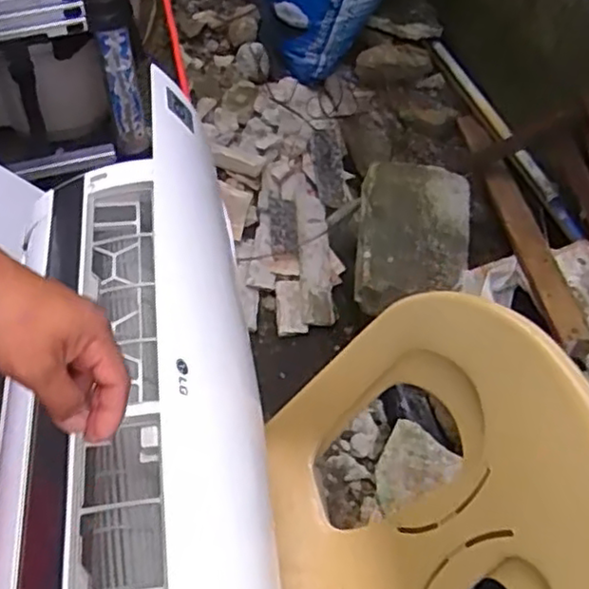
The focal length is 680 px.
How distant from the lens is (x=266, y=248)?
151.2cm

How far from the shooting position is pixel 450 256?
4.604 feet

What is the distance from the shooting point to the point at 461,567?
2.175ft

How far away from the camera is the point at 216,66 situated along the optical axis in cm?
183.8

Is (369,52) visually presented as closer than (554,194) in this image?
No

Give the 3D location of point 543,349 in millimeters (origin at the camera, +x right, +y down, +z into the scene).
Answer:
(194, 41, 561)

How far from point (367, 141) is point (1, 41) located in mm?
917

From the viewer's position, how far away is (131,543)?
66.4cm

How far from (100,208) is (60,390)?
437mm

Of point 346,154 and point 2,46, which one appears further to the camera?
point 346,154

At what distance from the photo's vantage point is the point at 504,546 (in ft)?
1.951

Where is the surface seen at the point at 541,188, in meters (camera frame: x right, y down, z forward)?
(0.496, -0.219, 1.420)

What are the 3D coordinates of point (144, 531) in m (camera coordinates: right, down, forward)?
(-0.147, 0.230, 0.667)

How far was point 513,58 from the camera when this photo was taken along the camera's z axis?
1.509 metres

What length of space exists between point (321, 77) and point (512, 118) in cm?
49.4

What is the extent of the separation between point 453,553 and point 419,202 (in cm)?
87.1

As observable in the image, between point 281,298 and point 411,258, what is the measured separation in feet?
0.959

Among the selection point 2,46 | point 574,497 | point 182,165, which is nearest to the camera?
point 574,497

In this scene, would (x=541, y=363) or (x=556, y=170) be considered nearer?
(x=541, y=363)

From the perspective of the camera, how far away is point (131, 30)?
1.282 meters

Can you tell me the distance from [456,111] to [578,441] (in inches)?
51.01

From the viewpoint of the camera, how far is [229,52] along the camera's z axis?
6.040ft

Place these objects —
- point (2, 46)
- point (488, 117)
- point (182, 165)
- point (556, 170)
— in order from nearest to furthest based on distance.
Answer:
point (182, 165), point (2, 46), point (556, 170), point (488, 117)
